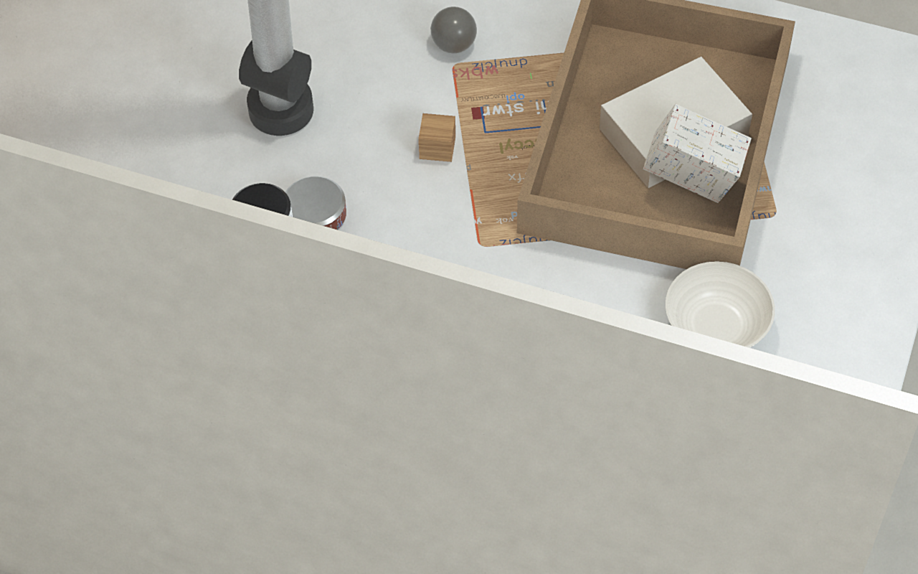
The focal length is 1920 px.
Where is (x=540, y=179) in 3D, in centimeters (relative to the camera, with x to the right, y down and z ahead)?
(11.0, -14.5, 260.5)

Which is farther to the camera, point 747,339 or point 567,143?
point 567,143

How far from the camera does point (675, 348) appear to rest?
6.593 ft

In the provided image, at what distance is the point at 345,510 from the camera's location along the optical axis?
2615 millimetres

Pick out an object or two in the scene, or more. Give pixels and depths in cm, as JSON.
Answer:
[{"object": "cube", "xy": [437, 137], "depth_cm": 262.8}, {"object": "can", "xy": [318, 201], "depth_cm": 258.2}]

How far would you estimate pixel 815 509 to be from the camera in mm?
2178

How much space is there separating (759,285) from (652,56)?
0.44 meters

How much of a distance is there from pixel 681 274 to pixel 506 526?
397mm

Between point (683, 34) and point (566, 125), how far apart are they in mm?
230

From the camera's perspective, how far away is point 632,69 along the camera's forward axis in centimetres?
274.4

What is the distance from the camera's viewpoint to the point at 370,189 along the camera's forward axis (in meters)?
2.64

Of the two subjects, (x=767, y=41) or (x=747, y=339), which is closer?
(x=747, y=339)

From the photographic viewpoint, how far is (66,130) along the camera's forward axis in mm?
2702

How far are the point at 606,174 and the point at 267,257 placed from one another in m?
0.66

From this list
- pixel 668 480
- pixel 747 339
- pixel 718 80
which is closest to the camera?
pixel 668 480

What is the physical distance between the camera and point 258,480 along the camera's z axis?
2634mm

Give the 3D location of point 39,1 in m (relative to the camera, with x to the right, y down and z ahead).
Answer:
(-0.618, -0.421, 2.838)

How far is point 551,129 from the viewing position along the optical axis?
2.61 meters
